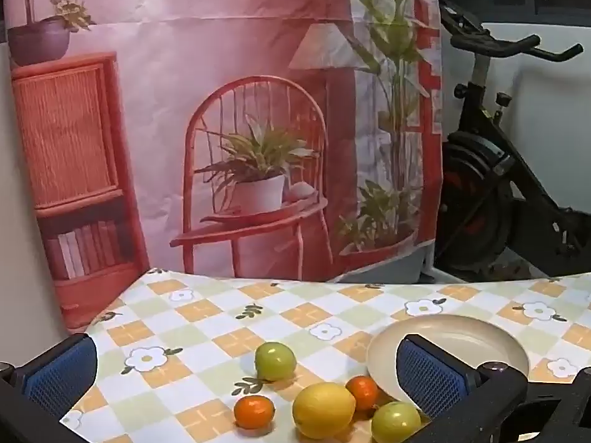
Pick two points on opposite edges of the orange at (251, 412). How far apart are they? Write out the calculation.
Physical size ≈ 4.0 cm
Edges: (234, 412), (274, 412)
Size in the image = 274 - 234 = 40 px
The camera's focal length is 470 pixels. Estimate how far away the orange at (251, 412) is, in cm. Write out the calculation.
Depth = focal length × physical size / size in the image = 470 × 4.0 / 40 = 47.0 cm
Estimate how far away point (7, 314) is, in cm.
117.3
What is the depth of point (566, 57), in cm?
121.4
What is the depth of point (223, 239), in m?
1.137
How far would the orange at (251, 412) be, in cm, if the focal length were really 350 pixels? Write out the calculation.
Depth = focal length × physical size / size in the image = 350 × 4.0 / 40 = 35.0 cm
